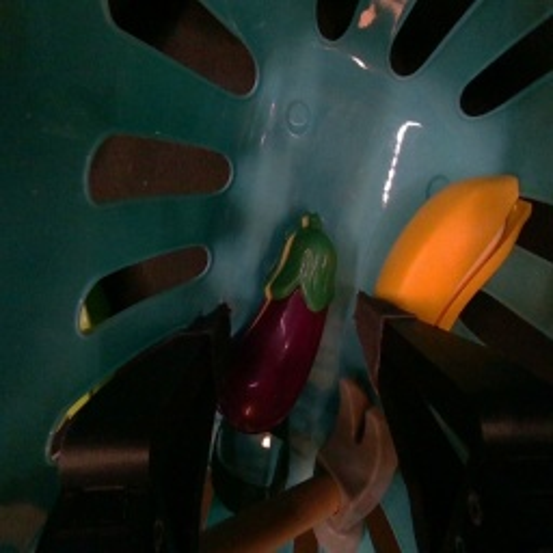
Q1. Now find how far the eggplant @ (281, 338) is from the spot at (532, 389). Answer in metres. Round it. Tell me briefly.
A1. My estimate is 0.09 m.

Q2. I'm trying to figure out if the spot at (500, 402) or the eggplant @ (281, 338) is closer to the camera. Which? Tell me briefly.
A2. The spot at (500, 402), it seems.

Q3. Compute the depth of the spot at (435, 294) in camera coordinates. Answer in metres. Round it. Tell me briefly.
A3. 0.14 m, roughly.

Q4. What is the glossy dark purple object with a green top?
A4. It is a toy eggplant.

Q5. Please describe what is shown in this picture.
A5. The picture shows a gripper reaching into a slotted teal basket that contains a toy eggplant, a yellow-orange object and a hammer with a brown handle.

